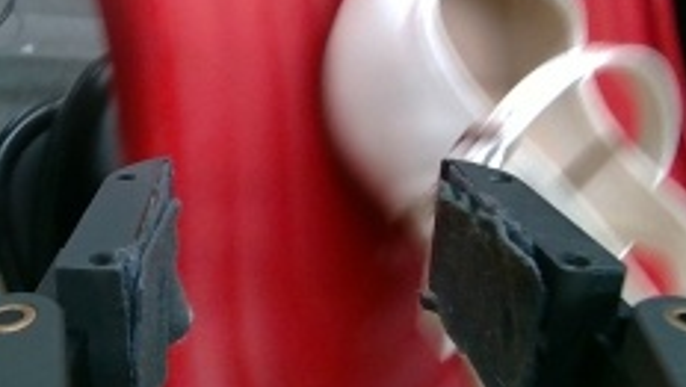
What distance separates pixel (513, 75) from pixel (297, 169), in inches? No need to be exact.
About 4 inches.
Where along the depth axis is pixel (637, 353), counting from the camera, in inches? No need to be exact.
3 inches from the camera.
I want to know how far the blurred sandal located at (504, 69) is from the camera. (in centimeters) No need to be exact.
Depth: 27 centimeters.
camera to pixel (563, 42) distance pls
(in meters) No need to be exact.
Somewhere near 0.28 meters.
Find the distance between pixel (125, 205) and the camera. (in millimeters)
About 88 millimeters from the camera.
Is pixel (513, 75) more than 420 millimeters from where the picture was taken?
No
